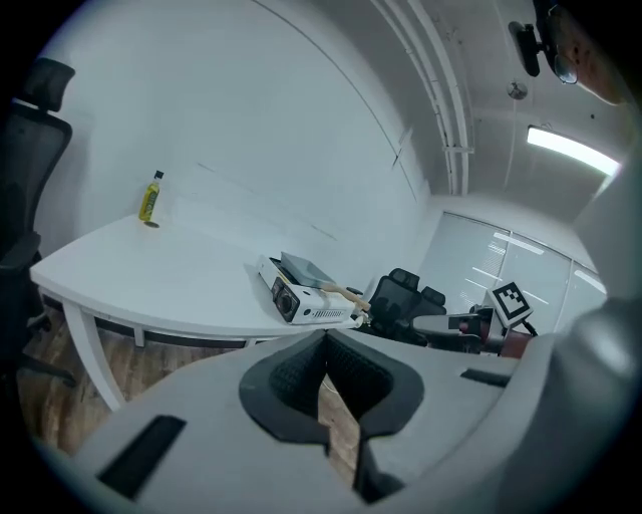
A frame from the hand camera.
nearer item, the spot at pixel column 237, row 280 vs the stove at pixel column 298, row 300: the stove at pixel column 298, row 300
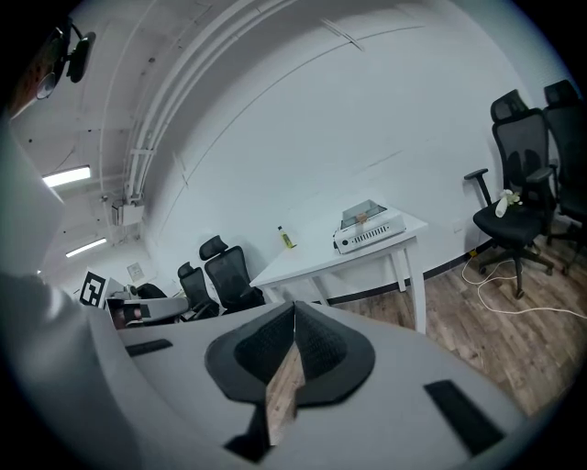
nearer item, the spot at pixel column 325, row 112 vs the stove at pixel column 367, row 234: the stove at pixel column 367, row 234
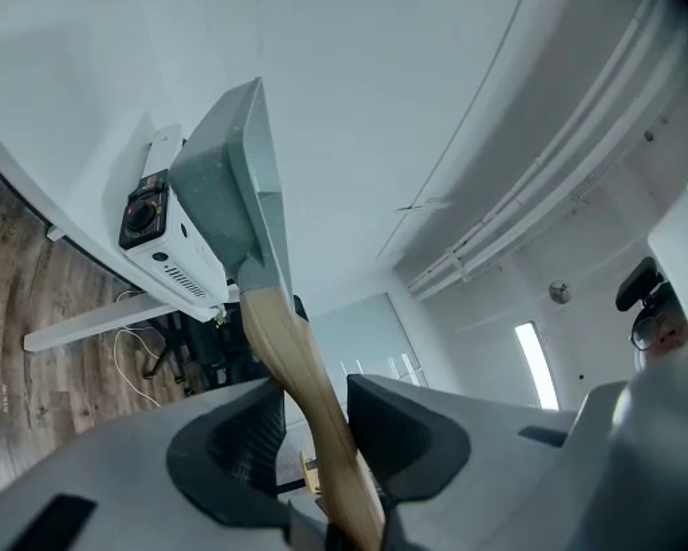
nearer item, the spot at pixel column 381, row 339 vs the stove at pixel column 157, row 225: the stove at pixel column 157, row 225
